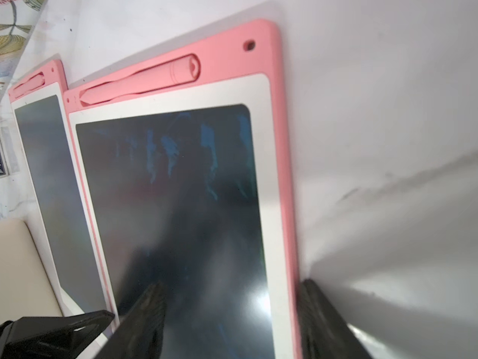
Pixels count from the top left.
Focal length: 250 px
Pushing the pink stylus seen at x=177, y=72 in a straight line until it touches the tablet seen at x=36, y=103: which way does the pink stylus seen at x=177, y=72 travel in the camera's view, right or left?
left

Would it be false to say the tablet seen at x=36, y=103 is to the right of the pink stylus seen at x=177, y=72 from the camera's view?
yes

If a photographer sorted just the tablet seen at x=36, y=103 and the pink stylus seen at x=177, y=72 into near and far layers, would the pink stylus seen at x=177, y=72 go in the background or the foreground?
the foreground

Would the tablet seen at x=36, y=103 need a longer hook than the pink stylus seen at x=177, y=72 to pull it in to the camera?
yes

